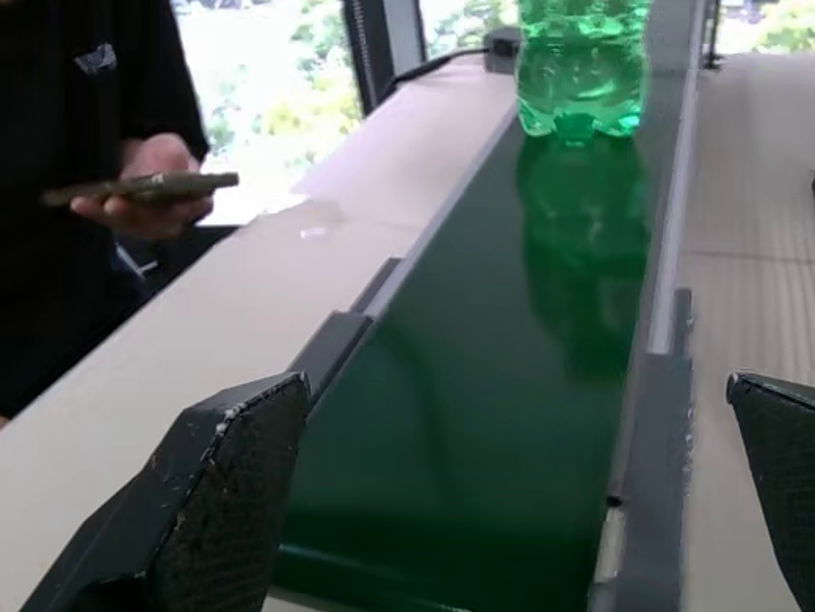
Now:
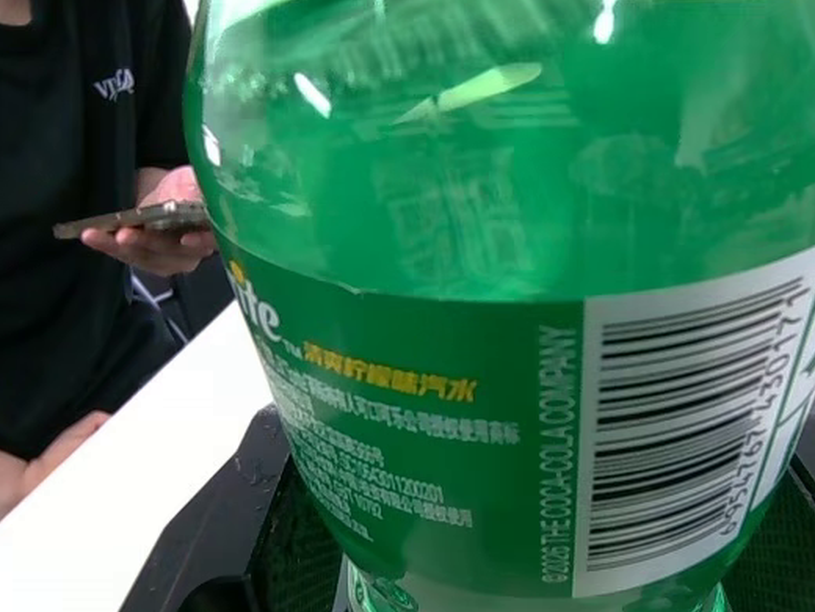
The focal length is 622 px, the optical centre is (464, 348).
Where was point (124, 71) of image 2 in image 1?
[105, 46]
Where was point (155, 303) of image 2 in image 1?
[140, 273]
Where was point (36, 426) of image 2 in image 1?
[28, 391]
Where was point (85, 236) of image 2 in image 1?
[73, 204]
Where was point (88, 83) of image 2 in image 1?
[69, 59]
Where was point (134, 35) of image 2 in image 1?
[114, 11]
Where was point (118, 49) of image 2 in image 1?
[98, 24]
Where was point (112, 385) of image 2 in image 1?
hidden
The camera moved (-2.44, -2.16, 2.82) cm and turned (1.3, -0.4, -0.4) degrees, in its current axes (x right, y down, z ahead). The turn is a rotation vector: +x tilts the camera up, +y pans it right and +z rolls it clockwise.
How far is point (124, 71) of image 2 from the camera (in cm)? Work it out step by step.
Match in image 1: (105, 46)
Lens distortion: small
Without the rotation = (105, 46) rotated by (-1.3, 0.4, 0.4) degrees = (117, 62)
Disparity in y = 62 - 71 = -9 px, too small to triangulate
Estimated depth ~ 60.1 cm
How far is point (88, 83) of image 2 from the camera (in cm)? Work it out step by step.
Match in image 1: (69, 59)
Lens distortion: small
Without the rotation = (69, 59) rotated by (-1.3, 0.4, 0.4) degrees = (81, 75)
Disparity in y = 75 - 83 = -8 px, too small to triangulate
Estimated depth ~ 57.8 cm
